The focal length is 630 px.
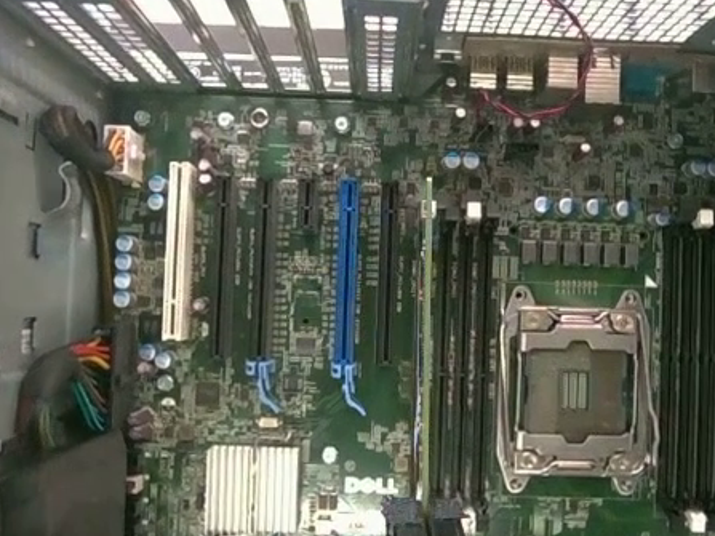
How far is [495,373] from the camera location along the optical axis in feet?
1.029

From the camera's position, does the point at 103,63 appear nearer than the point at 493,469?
Yes

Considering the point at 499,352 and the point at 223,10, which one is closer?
the point at 223,10

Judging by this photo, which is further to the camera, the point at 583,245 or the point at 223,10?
the point at 583,245

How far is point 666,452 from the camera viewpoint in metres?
0.307

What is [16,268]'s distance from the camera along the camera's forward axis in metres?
0.253

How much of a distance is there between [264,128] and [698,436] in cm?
27.1

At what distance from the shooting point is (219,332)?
31.3 cm

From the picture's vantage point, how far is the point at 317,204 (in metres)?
0.318

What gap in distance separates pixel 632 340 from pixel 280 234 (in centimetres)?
18.5

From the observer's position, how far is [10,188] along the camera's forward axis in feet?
0.815

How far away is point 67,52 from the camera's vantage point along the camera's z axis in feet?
0.912

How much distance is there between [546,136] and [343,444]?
0.188 meters

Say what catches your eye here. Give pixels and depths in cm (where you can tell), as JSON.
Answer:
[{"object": "ram", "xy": [427, 340]}, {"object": "empty processor socket", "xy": [575, 388], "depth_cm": 31.1}]

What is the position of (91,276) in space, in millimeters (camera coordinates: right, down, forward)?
(-130, 4, 316)

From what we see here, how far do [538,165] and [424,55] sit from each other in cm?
8.0

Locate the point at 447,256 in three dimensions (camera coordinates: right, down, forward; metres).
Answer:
(0.046, -0.005, 0.317)

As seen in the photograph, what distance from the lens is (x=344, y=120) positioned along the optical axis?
12.77 inches
